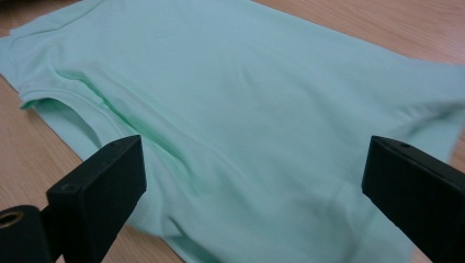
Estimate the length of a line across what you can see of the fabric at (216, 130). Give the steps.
Physical size ≈ 26.3 cm
Edge pixels: (55, 129), (459, 132)
Size in pixels = √((459 - 55)² + (132 - 129)²) = 404 px
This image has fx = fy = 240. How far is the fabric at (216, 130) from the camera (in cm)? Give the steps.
Distance = focal length · physical size / size in pixels = 240 · 26.3 / 404 = 15.6 cm
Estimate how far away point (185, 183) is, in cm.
13.8
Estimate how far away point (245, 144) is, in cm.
14.9
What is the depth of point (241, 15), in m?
0.228
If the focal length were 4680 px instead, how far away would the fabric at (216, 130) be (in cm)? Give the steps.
Distance = focal length · physical size / size in pixels = 4680 · 26.3 / 404 = 304.7 cm
